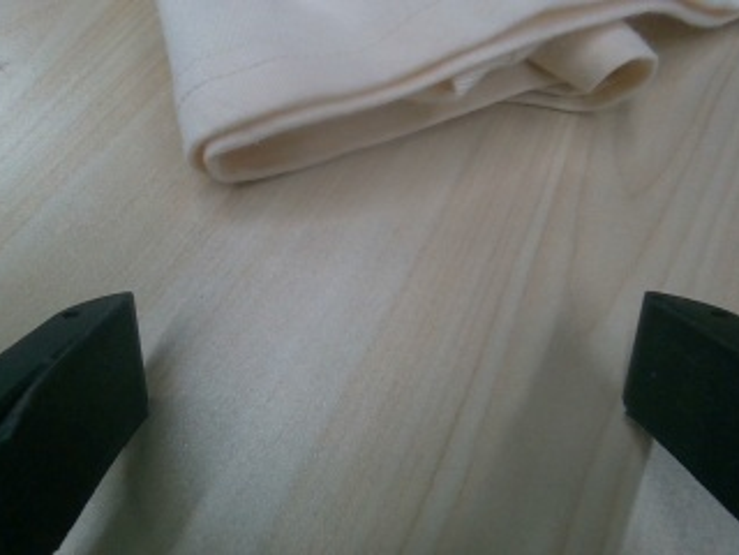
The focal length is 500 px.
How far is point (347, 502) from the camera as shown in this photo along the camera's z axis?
3.49 inches

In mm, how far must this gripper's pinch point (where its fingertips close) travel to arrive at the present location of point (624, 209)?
64

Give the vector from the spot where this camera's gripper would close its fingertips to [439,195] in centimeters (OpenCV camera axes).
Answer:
(1.5, -2.7, 0.6)

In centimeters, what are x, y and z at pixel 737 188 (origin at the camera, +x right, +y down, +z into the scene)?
(8.9, -2.2, 12.8)

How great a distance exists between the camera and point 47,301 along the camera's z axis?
0.101 m

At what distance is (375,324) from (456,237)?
2.9 cm

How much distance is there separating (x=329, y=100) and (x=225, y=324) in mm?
50

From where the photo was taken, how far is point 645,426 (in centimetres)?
9.2

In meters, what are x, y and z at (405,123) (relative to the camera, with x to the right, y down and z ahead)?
(0.008, -0.036, 0.119)

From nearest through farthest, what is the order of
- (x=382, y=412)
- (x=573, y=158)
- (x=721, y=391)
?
(x=721, y=391) < (x=382, y=412) < (x=573, y=158)

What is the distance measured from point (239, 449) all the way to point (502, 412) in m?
0.050

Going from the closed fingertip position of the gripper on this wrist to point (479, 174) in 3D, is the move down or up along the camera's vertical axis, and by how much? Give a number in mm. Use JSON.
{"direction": "up", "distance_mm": 33}

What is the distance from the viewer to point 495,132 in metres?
0.131

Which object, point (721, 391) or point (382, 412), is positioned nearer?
point (721, 391)

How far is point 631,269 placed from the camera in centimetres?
11.5

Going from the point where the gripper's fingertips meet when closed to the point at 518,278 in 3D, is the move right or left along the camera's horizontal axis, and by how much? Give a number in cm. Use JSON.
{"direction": "right", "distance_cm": 3.1}

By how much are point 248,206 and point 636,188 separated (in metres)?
0.093

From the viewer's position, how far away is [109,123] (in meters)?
0.124

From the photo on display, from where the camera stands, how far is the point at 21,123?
0.122 metres

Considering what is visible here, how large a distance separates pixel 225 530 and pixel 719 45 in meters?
0.181

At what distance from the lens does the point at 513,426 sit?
9.7cm

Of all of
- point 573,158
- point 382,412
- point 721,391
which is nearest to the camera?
point 721,391

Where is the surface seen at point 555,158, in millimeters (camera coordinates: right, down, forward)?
(46, -30, 128)

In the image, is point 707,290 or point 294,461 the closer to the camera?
point 294,461

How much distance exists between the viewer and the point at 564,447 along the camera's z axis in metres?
0.096
